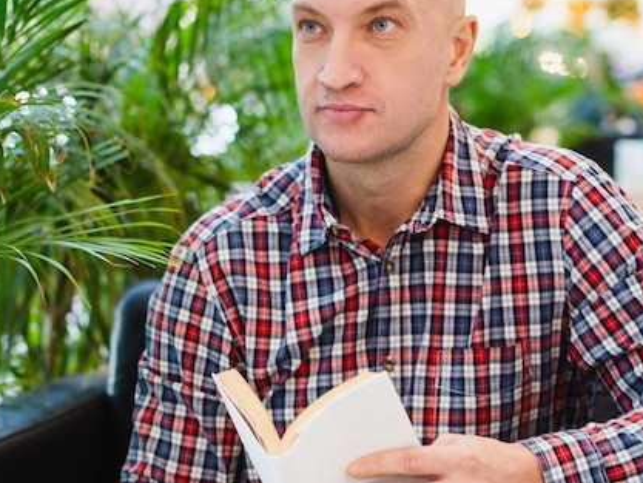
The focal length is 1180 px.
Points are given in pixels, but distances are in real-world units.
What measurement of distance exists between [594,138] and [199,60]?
435 cm

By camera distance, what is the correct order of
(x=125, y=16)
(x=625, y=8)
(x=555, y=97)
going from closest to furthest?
(x=125, y=16) < (x=555, y=97) < (x=625, y=8)

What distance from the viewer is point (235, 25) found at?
2.21m

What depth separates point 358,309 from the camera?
1.50m

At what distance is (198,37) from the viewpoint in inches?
84.8

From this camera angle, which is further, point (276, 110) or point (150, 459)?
point (276, 110)

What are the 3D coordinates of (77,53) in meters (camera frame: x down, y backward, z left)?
(-0.32, -2.03, 0.42)

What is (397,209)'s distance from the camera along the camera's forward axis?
5.05ft

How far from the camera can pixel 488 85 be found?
177 inches

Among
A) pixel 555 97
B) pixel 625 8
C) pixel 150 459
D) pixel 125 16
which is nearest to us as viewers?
pixel 150 459

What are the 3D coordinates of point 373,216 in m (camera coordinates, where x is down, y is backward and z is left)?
(-0.03, -1.55, -0.07)

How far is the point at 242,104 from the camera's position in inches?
94.6

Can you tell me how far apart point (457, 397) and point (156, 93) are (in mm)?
917

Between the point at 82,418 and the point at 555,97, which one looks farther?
the point at 555,97

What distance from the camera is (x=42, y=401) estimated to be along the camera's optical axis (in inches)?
66.2

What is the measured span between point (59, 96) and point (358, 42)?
364 mm

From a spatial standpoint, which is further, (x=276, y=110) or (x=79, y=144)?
(x=276, y=110)

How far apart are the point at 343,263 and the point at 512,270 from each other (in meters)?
0.22

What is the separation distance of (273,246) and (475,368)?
1.00ft

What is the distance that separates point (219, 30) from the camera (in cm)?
217

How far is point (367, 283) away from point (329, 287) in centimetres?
5

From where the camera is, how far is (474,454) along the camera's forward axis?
48.7 inches

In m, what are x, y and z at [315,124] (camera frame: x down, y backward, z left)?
(-0.14, -1.44, 0.01)
